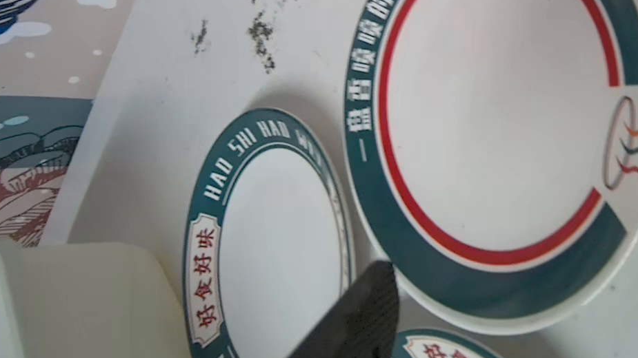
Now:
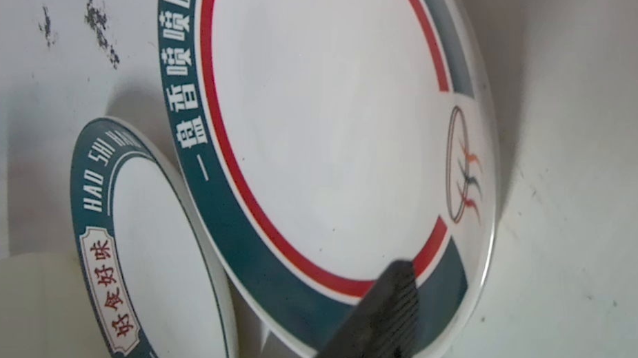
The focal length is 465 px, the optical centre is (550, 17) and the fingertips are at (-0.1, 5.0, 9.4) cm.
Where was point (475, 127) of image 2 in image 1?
out of view
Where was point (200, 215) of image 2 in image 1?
[353, 189]
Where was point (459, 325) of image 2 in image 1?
[595, 288]
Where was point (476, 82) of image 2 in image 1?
out of view
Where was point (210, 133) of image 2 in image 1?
[374, 123]
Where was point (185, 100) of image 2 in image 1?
[360, 92]
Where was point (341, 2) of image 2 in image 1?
[525, 22]
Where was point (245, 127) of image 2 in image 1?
[407, 121]
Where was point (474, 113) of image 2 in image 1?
out of view
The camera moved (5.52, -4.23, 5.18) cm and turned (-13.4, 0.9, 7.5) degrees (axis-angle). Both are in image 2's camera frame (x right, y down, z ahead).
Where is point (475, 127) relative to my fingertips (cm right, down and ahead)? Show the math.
Same point in image 1: out of view, so can't triangulate
Estimated depth ≈ 12.6 cm
Right of the camera ≈ -2.0 cm
Down from the camera ≈ 2.8 cm
From the fingertips = (right, down, depth) - fingertips = (-2.0, 2.8, 12.6) - (-0.1, 5.0, 9.4) = (-1.9, -2.2, 3.2) cm
Is that point where the fingertips would close? no
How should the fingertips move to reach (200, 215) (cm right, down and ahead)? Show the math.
Same point in image 1: (353, 189)
Lens distortion: small
With the camera's turn undone = (353, 189) rotated by (13.4, -0.9, -7.5) degrees = (373, 97)
Parallax in x = 373 - 200 = 173 px
Pixels from centre = 373 - 550 = -177 px
Depth = (focal length × move right - pixels from centre × move ahead) / parallax = (465 × 5.52 - (-177) × 5.18) / 173 = (2566.8 - (-916.86)) / 173 = 3483.66 / 173 = 20.1 cm
Right of the camera ≈ -15.2 cm
Down from the camera ≈ 8.1 cm
From the fingertips = (right, down, depth) - fingertips = (-15.2, 8.1, 20.1) - (-0.1, 5.0, 9.4) = (-15.1, 3.1, 10.7) cm
Is that point where the fingertips would close? no
